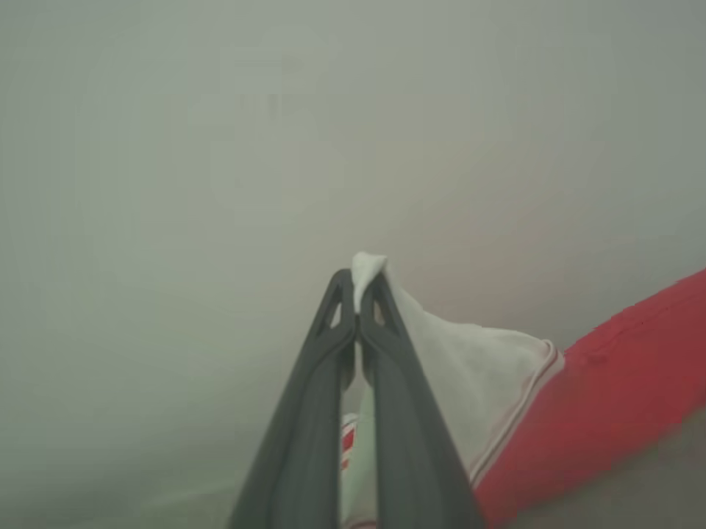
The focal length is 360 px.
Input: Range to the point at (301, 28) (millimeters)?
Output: 293 millimeters or so.
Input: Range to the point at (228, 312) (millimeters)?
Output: 370 millimeters or so.
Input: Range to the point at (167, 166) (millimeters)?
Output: 315 millimeters or so.
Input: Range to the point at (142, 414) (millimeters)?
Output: 398 millimeters or so.
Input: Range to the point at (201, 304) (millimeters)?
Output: 363 millimeters or so.
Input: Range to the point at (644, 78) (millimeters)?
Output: 351 millimeters or so.
